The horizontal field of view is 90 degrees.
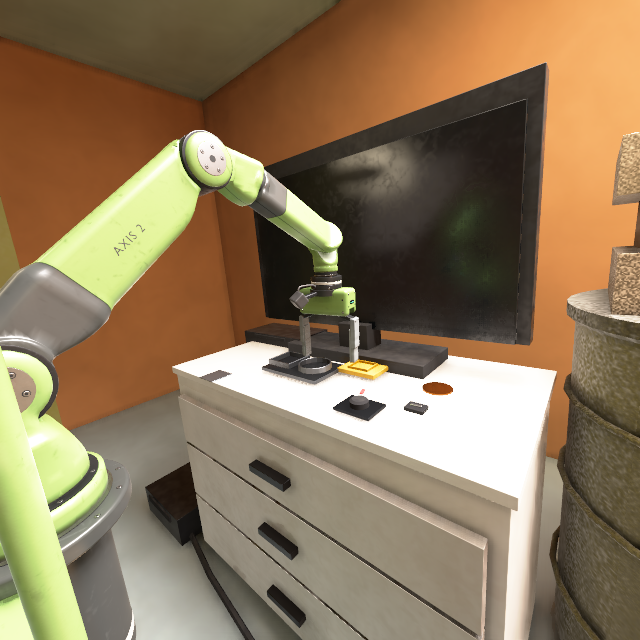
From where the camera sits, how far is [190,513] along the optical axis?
4.489 feet

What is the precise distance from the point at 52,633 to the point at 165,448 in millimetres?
2242

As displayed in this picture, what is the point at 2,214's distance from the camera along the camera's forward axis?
1.066 m

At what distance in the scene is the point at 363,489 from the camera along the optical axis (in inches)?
25.36

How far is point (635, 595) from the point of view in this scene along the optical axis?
64.6cm

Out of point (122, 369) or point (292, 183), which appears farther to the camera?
point (122, 369)

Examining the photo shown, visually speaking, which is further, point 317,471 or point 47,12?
point 47,12

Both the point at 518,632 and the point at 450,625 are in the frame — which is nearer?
the point at 450,625

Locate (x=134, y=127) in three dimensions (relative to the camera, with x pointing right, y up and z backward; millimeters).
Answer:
(-1531, 1589, -2606)

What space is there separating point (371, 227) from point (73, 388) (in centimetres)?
263.6

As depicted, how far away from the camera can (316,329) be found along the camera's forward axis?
1394 mm

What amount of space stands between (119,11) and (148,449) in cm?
270.7

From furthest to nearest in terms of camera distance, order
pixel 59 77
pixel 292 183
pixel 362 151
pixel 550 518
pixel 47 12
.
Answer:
1. pixel 59 77
2. pixel 47 12
3. pixel 550 518
4. pixel 292 183
5. pixel 362 151

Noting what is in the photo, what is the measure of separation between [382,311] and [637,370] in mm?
601

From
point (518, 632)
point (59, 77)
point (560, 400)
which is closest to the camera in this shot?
point (518, 632)

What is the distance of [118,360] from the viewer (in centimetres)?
264.6

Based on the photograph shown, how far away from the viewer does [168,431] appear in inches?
90.47

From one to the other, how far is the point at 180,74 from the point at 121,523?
3.144 meters

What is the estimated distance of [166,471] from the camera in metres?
1.852

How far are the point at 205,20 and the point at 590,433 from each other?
9.364ft

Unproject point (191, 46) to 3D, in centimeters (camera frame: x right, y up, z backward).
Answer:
(-91.1, 193.9, -223.9)

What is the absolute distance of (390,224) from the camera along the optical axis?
952 millimetres

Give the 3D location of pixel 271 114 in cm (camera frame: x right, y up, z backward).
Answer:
(-38.2, 161.7, -248.5)
